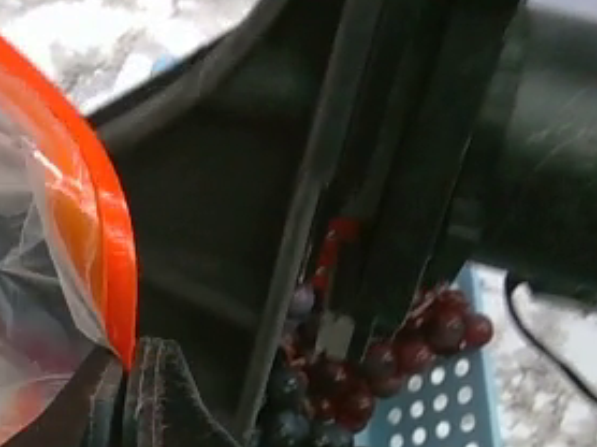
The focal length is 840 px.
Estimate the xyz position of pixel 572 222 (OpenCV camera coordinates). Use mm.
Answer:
(52, 0, 170)

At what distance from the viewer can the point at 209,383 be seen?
16.7 cm

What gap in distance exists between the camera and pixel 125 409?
0.106 m

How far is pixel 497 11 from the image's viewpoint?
0.481 feet

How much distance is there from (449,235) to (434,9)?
4.7 cm

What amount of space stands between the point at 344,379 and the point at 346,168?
28.3 centimetres

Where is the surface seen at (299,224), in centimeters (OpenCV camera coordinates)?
(0.0, 0.0, 14.4)

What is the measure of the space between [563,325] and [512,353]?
0.259 feet

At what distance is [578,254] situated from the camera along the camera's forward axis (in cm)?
17.3

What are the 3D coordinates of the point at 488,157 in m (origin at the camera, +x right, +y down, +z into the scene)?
(0.035, -0.012, 0.167)

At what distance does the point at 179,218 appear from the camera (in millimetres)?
155

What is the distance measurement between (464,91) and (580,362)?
0.557 metres

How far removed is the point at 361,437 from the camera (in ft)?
1.562

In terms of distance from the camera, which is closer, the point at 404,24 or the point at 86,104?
the point at 404,24

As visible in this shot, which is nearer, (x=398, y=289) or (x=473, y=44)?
(x=473, y=44)

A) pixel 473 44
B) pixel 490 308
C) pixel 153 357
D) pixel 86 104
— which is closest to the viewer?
pixel 153 357

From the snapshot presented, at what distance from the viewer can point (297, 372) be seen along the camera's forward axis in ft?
1.195

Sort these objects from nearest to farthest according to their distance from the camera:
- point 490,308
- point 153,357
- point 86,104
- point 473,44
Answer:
point 153,357
point 473,44
point 86,104
point 490,308

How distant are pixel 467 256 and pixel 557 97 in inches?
1.39

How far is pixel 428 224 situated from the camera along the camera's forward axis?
0.535ft

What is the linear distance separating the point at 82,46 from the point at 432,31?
360 millimetres

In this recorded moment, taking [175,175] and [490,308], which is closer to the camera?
[175,175]

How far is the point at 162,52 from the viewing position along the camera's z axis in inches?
20.17
